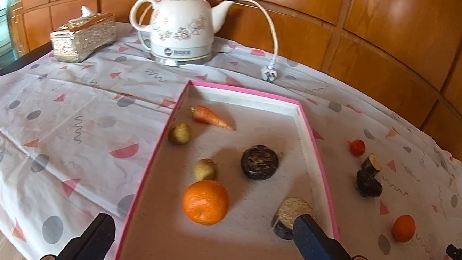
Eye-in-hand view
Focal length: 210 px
Which way, left or right, should the small red fruit seen at (357,147) be dragged across the image to reach the orange seen at (206,198)?
left

Which is it for the orange seen at (206,198) to reach the carrot: farther from the camera, or closer to it?
farther

With the small red fruit seen at (357,147) as the reference, is the carrot to its left or right in the image?
left

With the small red fruit seen at (357,147) as the fixed target, is the orange seen at (206,198) moved down or up in the image?
up

with the carrot as reference, is the orange seen at (206,198) up or down in the image
down

For the orange seen at (206,198) to reach the small red fruit seen at (357,147), which depth direction relative to the camera is needed: farther or closer?
farther

